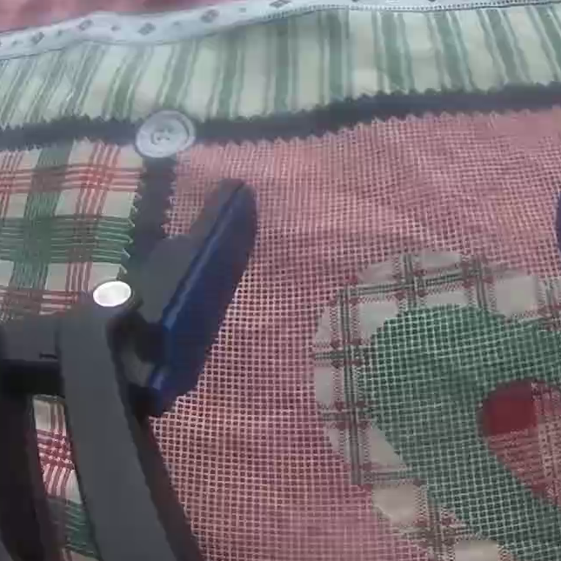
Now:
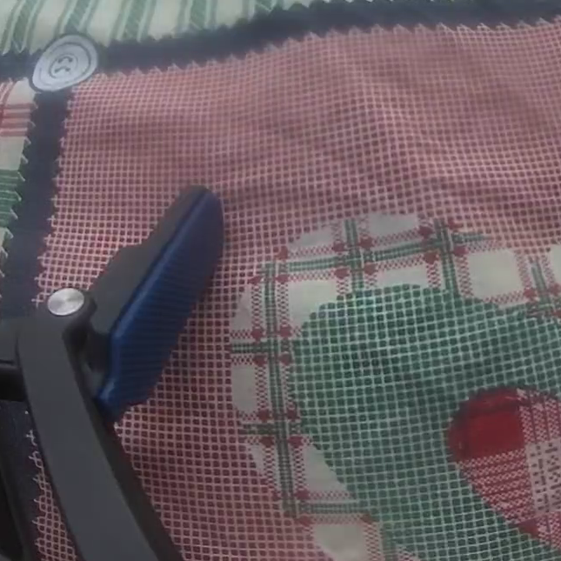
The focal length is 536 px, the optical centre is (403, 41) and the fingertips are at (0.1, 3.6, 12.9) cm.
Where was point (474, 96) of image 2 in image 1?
[503, 164]
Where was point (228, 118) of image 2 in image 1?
[311, 182]
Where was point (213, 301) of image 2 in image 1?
[300, 321]
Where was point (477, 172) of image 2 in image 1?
[506, 220]
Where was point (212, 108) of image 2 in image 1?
[298, 174]
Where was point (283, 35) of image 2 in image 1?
[353, 120]
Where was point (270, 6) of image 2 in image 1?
[342, 96]
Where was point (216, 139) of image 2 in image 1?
[301, 197]
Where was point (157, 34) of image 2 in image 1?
[247, 114]
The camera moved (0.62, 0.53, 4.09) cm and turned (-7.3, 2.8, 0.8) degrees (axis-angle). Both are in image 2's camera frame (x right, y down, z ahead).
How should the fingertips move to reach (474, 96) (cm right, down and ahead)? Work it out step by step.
Same point in image 1: (503, 164)
Lens distortion: small
With the camera's turn undone = (503, 164) rotated by (7.3, -2.8, -0.8) degrees = (476, 92)
Parallax in y = 92 - 96 = -4 px, too small to triangulate
Depth by eye ≈ 13.0 cm
Right of the camera = (x - centre x) * depth / focal length = (474 - 403) * 13.0 / 536 = 1.7 cm
Down from the camera = (y - centre y) * depth / focal length = (96 - 41) * 13.0 / 536 = 1.3 cm
Offset = (right, down, depth) - fingertips = (1.7, 1.3, 13.0) - (0.1, 3.6, 12.9) = (1.6, -2.3, 0.1) cm
Between the fingers? no
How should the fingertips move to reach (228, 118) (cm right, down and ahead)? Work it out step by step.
Same point in image 1: (311, 182)
Lens distortion: small
With the camera's turn undone = (311, 182) rotated by (7.3, -2.8, -0.8) degrees = (288, 113)
Parallax in x = 288 - 228 = 60 px
Pixels from centre = 288 - 403 = -115 px
Depth = (focal length * move right - pixels from centre * move ahead) / parallax = (536 * 0.62 - (-115) * 4.09) / 60 = (332.32 - (-470.35)) / 60 = 802.67 / 60 = 13.4 cm
Right of the camera ≈ -4.6 cm
Down from the camera ≈ 2.0 cm
Offset = (right, down, depth) - fingertips = (-4.6, 2.0, 13.4) - (0.1, 3.6, 12.9) = (-4.7, -1.6, 0.5) cm
Between the fingers? maybe
